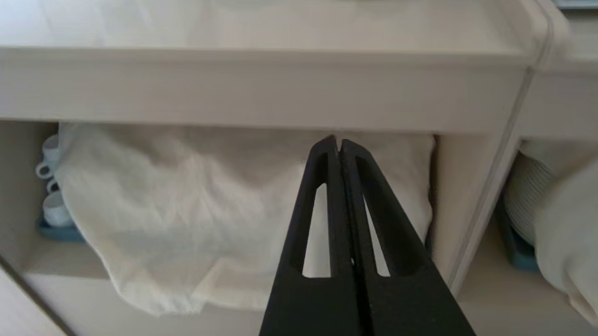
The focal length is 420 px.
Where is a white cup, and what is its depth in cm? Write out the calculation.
Position in the image: (57, 214)
Edges: (48, 195), (61, 227)
Size in the image = √((61 - 48)² + (227 - 195)²) = 35 px
Actual size ≈ 7.0 cm
Distance = focal length · actual size / size in the image = 420 · 7.0 / 35 = 84.0 cm
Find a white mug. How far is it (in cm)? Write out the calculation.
Position in the image: (51, 155)
Edges: (43, 179), (56, 134)
Size in the image = √((56 - 43)² + (179 - 134)²) = 47 px
Actual size ≈ 10.0 cm
Distance = focal length · actual size / size in the image = 420 · 10.0 / 47 = 89.4 cm
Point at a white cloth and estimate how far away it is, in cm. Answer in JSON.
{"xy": [179, 192], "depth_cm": 74.9}
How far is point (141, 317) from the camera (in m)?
0.892
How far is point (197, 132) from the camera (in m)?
0.766
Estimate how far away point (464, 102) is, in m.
0.442
